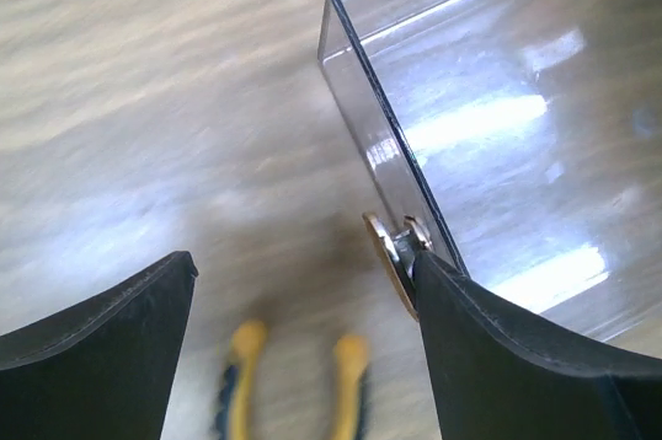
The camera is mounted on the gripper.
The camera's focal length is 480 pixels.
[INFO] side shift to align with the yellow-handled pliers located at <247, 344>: Left by 20 millimetres
